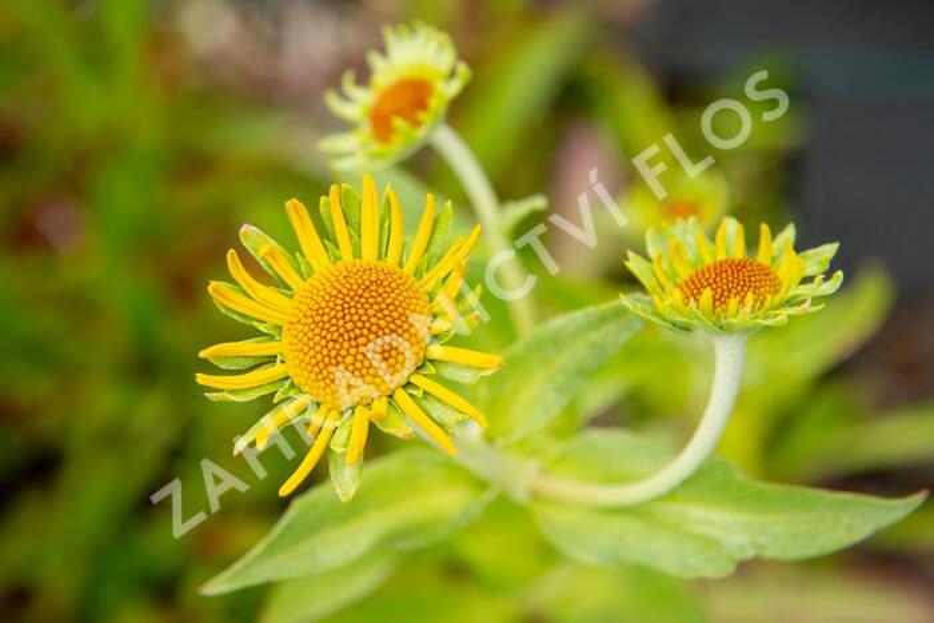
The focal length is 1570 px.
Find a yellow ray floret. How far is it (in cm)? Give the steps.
Location: (244, 378)
Edges: (199, 383), (287, 372)
Apparent size = √((287 − 199)² + (383 − 372)²) = 89 px
True size ≈ 1.3 cm
Depth = focal length × true size ÷ apparent size = 1570 × 1.3 ÷ 89 = 22.9 cm
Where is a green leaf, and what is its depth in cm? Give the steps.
Location: (702, 515)
Edges: (534, 504), (907, 512)
Apparent size = √((907 − 534)² + (512 − 504)²) = 373 px
True size ≈ 6.2 cm
Depth = focal length × true size ÷ apparent size = 1570 × 6.2 ÷ 373 = 26.1 cm
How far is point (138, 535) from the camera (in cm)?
40.1
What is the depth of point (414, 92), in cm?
29.0
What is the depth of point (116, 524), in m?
0.397
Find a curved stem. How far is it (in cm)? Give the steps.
Location: (485, 215)
Edges: (444, 124), (533, 324)
Apparent size = √((533 − 444)² + (324 − 124)²) = 219 px
True size ≈ 4.2 cm
Depth = focal length × true size ÷ apparent size = 1570 × 4.2 ÷ 219 = 30.1 cm
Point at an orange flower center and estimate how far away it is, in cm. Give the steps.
Location: (355, 332)
Edges: (296, 384), (415, 280)
Apparent size = √((415 − 296)² + (384 − 280)²) = 158 px
True size ≈ 2.3 cm
Depth = focal length × true size ÷ apparent size = 1570 × 2.3 ÷ 158 = 22.9 cm
